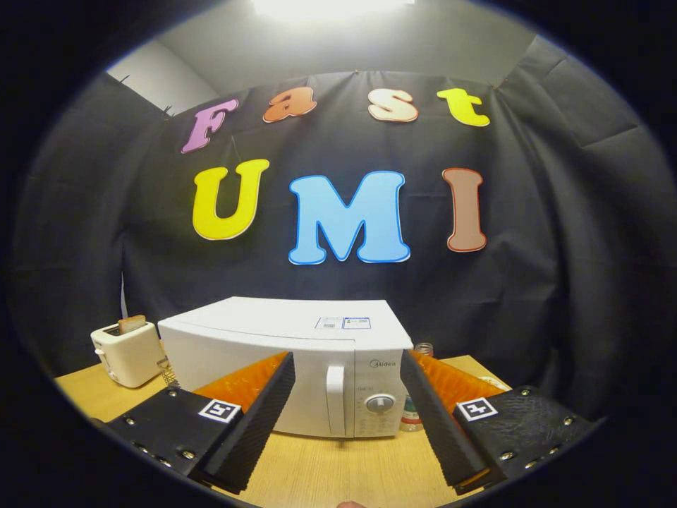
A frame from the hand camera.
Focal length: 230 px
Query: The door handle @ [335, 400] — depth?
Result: approximately 23.2 cm
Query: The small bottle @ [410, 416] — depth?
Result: approximately 26.2 cm
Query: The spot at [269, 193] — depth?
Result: approximately 69.4 cm
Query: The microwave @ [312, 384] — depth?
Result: approximately 24.4 cm
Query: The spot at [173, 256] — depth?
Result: approximately 70.4 cm
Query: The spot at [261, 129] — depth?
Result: approximately 72.9 cm
